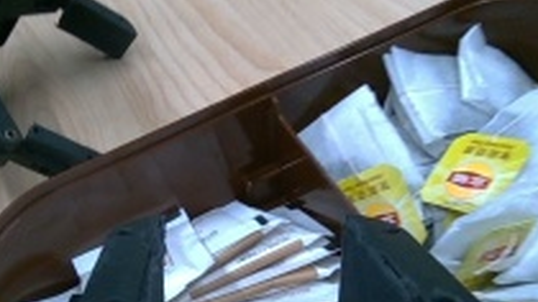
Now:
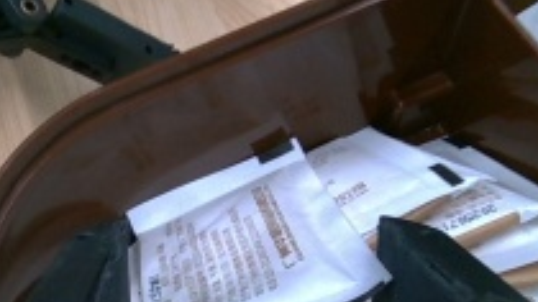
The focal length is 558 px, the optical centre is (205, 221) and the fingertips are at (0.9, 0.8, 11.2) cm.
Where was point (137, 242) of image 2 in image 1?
[80, 279]
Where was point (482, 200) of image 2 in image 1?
[283, 234]
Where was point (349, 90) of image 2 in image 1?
[220, 175]
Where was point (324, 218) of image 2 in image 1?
[190, 246]
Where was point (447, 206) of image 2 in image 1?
[263, 238]
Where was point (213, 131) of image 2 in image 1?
[130, 206]
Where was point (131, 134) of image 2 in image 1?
[73, 205]
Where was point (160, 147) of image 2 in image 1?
[94, 216]
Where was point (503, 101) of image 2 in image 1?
[314, 178]
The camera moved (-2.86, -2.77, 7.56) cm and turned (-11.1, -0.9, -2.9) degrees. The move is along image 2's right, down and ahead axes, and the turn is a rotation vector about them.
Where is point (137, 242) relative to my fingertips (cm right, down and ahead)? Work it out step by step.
Same point in image 1: (80, 279)
Lens distortion: small
Corrected for the turn = (80, 279) rotated by (11.1, 0.9, 2.9) degrees = (89, 164)
Parallax in y = 164 - 242 = -78 px
Pixels from centre = 164 - 221 = -57 px
Depth = (focal length * move down - pixels from centre * move ahead) / parallax = (558 * (-2.77) - (-57) * 7.56) / (-78) = (-1545.66 - (-430.92)) / (-78) = -1114.74 / (-78) = 14.3 cm
Right of the camera = (x - centre x) * depth / focal length = (137 - 205) * 14.3 / 558 = -1.7 cm
Down from the camera = (y - centre y) * depth / focal length = (242 - 221) * 14.3 / 558 = 0.5 cm
Offset = (right, down, depth) - fingertips = (-1.7, 0.5, 14.3) - (0.9, 0.8, 11.2) = (-2.6, -0.3, 3.1) cm
If I closed now, would that point be between the fingertips? no
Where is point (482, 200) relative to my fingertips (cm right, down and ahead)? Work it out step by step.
Same point in image 1: (283, 234)
Lens distortion: small
Corrected for the turn = (283, 234) rotated by (11.1, 0.9, 2.9) degrees = (295, 129)
Parallax in x = 295 - 482 = -187 px
Pixels from centre = 295 - 205 = 90 px
Depth = (focal length * move right - pixels from centre * move ahead) / parallax = (558 * (-2.86) - 90 * 7.56) / (-187) = (-1595.88 - 680.4) / (-187) = -2276.28 / (-187) = 12.2 cm
Right of the camera = (x - centre x) * depth / focal length = (482 - 205) * 12.2 / 558 = 6.1 cm
Down from the camera = (y - centre y) * depth / focal length = (200 - 221) * 12.2 / 558 = -0.5 cm
Offset = (right, down, depth) - fingertips = (6.1, -0.5, 12.2) - (0.9, 0.8, 11.2) = (5.2, -1.3, 1.0) cm
If I closed now, would that point be between the fingertips? no
